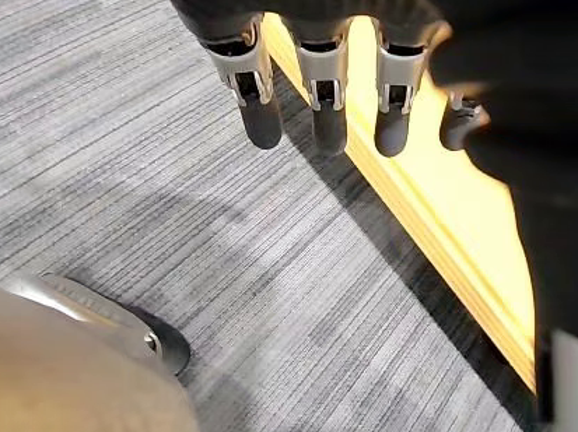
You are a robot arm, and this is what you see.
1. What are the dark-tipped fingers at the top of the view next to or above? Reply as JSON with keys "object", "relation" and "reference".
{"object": "dark-tipped robot fingers", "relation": "above", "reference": "edge of the bright yellow surface"}
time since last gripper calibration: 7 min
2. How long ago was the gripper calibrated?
7 minutes ago
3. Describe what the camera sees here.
A robot hand with black-tipped fingers hovers at the edge of a bright yellowish surface, with striped grey carpet below.
4. Is point (195, 176) further away from the camera than point (545, 401)? Yes or no?
yes
5. Compare point (298, 266) with point (254, 106): which one is closer to the camera?
point (254, 106)
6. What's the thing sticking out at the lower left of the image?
It looks like a robot thumb, silvery with a dark rounded tip.
